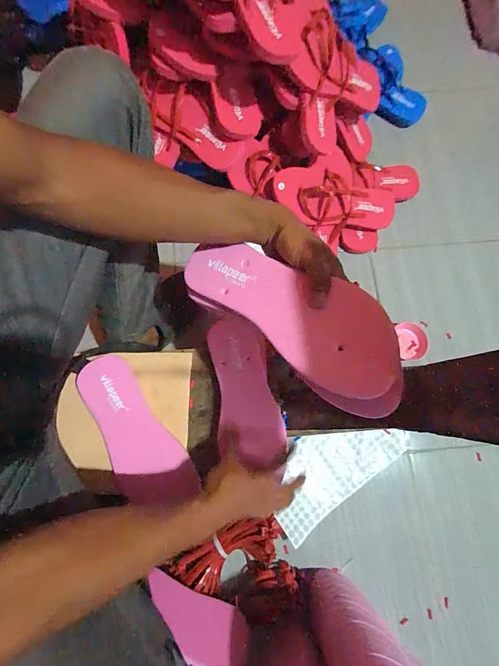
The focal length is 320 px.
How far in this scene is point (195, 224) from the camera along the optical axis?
1.088 ft

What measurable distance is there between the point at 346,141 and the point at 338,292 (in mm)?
477

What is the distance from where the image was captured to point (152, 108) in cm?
55.9

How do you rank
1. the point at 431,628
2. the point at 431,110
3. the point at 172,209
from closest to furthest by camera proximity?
the point at 172,209, the point at 431,628, the point at 431,110

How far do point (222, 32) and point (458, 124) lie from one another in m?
0.611

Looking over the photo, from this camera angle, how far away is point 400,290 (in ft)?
2.161

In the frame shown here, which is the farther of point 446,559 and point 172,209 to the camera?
point 446,559

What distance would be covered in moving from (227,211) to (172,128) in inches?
13.82

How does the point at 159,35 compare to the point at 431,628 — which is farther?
the point at 431,628

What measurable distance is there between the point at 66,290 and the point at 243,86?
420 mm

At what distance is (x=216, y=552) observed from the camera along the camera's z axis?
1.665 feet

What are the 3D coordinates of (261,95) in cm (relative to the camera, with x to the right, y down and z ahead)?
(2.0, -38.1, 51.7)

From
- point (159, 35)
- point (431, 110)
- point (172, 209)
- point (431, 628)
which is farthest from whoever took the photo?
point (431, 110)

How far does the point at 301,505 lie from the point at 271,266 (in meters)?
0.419

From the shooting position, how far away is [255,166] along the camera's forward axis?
24.51 inches

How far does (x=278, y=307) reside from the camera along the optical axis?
32.6 centimetres

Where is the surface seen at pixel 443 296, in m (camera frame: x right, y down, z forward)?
(0.379, -0.071, 0.631)

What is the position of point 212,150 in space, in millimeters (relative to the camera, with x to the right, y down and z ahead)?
(-66, -329, 583)

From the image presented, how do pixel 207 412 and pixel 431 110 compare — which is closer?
pixel 207 412

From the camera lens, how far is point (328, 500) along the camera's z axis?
21.88 inches

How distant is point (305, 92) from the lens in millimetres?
505

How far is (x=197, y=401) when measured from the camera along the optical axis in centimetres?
49.4

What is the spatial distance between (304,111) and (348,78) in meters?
0.097
